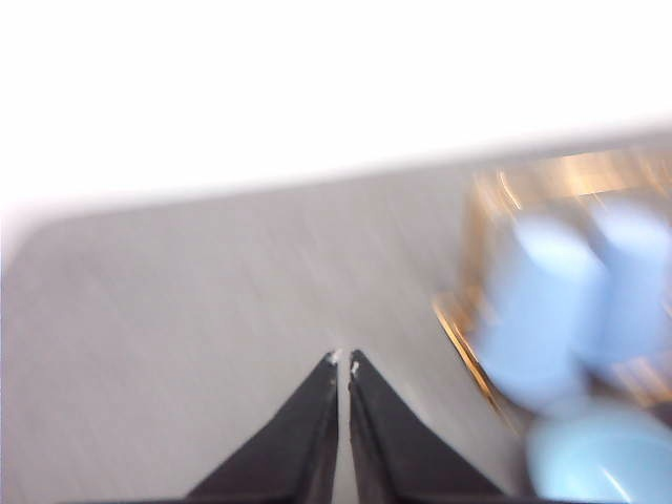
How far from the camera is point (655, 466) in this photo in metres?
0.34

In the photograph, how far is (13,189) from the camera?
29.35 inches

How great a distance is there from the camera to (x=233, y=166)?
789 millimetres

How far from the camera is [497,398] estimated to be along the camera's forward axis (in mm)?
431

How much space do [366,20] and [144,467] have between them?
2.064 ft

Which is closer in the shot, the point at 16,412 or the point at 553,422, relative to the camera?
the point at 553,422

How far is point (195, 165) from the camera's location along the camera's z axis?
2.548ft

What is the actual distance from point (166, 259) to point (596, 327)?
524 mm

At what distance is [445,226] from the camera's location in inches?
26.51

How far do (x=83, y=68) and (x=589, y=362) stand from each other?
71.8 centimetres

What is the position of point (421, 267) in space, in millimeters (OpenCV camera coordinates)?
(98, 18, 599)

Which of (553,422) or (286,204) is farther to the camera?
(286,204)

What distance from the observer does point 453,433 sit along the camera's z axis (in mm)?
409

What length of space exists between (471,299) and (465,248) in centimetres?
20.4

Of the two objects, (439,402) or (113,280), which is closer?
(439,402)

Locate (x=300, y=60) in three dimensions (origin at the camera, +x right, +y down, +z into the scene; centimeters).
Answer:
(-6.4, -28.7, 71.3)

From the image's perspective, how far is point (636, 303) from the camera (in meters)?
0.37
